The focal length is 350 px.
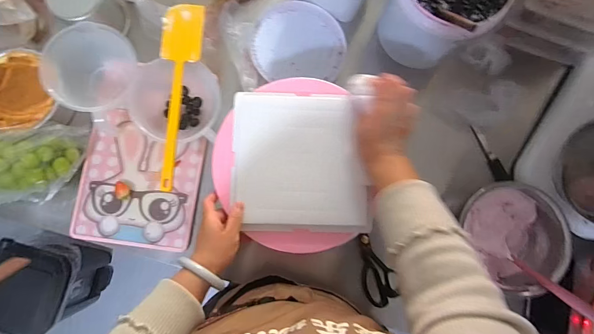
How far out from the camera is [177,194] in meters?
0.670

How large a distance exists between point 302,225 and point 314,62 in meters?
0.355

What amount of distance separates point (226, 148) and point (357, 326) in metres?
0.351

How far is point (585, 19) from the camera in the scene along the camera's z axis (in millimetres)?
631

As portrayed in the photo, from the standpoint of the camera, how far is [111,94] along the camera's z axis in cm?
69.7

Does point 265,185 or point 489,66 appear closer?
point 265,185

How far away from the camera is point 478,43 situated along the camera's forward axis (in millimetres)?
720

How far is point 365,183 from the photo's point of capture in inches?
21.90

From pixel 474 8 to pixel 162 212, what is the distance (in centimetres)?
67.0

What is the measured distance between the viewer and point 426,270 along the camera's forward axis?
0.416 m

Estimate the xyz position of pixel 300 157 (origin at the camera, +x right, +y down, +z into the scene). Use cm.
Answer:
(0.5, -1.5, 57.2)

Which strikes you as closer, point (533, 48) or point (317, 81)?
point (317, 81)

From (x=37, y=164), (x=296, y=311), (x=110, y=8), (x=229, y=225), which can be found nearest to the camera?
(x=296, y=311)

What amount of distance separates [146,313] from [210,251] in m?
0.109

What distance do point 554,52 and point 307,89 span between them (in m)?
0.540

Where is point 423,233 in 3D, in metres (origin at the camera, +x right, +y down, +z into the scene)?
(0.156, 0.082, 0.430)

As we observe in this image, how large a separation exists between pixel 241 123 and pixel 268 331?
0.331m

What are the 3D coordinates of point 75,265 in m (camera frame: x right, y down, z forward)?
(-0.686, 0.305, 1.083)

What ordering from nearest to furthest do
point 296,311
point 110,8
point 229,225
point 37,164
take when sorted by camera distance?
1. point 296,311
2. point 229,225
3. point 37,164
4. point 110,8

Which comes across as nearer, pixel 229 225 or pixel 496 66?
pixel 229 225

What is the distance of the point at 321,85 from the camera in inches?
23.89

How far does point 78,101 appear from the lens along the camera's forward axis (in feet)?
2.187

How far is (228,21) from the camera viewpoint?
2.161 feet
